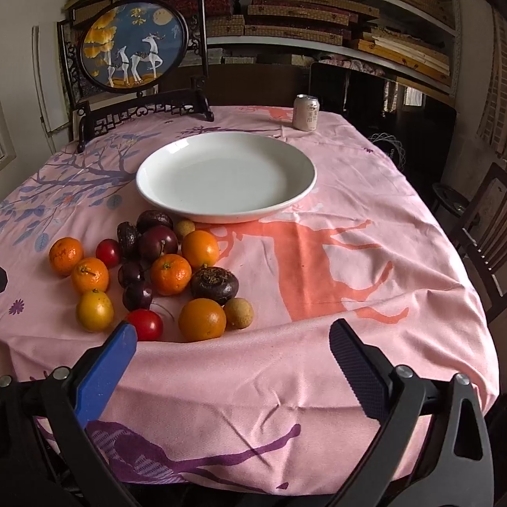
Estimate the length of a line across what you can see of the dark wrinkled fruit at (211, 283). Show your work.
Real size ~ 4.1 cm
Edge pixels: (191, 278), (237, 291)
Apparent size = sqrt((237 - 191)**2 + (291 - 278)**2) = 48 px
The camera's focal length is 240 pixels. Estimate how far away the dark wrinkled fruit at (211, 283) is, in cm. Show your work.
Distance from the camera = focal length * real size / apparent size = 240 * 4.1 / 48 = 20.5 cm
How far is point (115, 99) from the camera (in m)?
1.103
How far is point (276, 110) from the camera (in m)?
0.664
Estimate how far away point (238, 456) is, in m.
0.112
